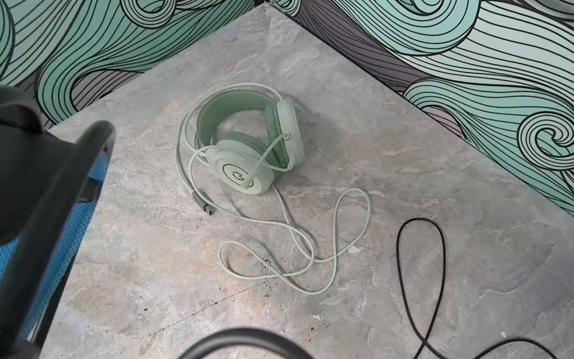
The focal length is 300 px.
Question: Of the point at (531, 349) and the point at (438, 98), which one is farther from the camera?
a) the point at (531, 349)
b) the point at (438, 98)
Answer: b

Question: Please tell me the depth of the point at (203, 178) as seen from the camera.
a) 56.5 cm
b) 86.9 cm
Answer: a

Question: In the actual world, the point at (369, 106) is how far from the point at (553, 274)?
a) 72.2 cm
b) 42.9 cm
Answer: b

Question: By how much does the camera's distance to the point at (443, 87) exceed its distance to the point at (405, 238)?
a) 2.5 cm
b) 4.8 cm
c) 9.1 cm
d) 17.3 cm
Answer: c

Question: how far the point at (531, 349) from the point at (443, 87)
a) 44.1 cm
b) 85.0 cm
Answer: a

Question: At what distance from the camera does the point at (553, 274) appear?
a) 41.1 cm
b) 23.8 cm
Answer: a

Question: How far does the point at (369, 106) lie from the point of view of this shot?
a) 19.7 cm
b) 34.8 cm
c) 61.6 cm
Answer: c

